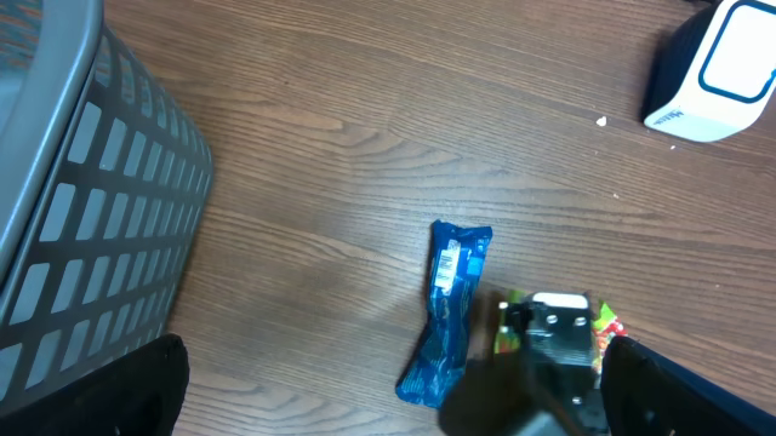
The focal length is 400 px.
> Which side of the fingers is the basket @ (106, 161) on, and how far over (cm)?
left by 14.6
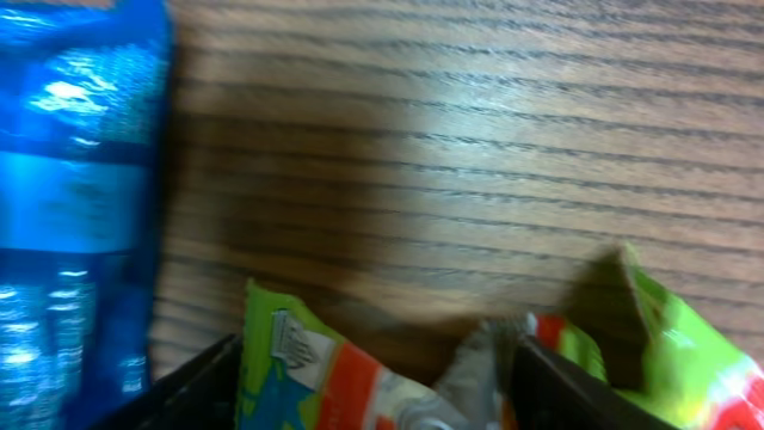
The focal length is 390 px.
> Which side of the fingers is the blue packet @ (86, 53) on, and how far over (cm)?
left by 5.3
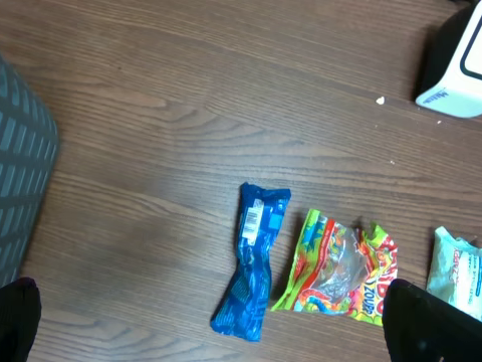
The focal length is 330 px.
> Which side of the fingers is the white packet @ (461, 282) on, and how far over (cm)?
right by 31.1
